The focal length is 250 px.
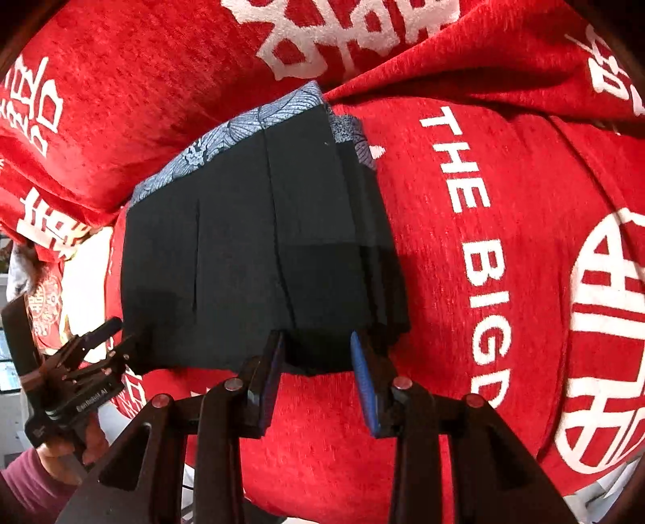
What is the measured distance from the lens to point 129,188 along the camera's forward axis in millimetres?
341

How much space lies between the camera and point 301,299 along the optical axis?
13.5 centimetres

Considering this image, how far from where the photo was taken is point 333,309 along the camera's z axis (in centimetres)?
13.0

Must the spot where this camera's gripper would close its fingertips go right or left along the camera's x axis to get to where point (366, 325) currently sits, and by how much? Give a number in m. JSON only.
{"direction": "right", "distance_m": 0.024}

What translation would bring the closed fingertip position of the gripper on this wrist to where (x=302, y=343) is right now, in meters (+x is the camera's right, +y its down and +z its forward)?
(-0.009, 0.000, 0.003)

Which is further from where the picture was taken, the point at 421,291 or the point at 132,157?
the point at 132,157

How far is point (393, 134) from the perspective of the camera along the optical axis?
18.5cm

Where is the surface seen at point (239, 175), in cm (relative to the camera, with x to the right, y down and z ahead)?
(-5.4, -7.0, 15.9)

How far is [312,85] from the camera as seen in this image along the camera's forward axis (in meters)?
0.138

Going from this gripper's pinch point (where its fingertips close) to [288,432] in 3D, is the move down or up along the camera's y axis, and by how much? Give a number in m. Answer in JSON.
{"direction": "down", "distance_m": 0.104}

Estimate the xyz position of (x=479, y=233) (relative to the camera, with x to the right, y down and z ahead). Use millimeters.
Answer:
(121, -32, 155)

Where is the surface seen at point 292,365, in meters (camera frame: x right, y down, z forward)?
(-0.014, 0.050, 0.135)

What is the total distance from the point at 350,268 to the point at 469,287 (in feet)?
0.310

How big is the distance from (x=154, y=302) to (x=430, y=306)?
0.230 meters

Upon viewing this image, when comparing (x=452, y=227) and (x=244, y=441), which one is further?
(x=244, y=441)

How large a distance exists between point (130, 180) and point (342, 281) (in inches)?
16.21

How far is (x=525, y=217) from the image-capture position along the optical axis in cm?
14.4

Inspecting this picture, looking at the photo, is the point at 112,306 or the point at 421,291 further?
the point at 112,306

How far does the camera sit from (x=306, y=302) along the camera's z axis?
13.4cm

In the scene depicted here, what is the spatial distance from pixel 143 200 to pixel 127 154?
0.113 meters

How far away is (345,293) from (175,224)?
15.6 cm

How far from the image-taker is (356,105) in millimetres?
201

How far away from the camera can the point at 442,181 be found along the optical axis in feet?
0.552

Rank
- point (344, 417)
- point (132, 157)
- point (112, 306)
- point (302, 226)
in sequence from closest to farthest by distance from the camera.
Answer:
1. point (302, 226)
2. point (344, 417)
3. point (132, 157)
4. point (112, 306)

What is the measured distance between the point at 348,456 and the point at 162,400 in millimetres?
170

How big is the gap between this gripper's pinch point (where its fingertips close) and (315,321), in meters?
0.013

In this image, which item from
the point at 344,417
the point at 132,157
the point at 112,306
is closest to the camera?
the point at 344,417
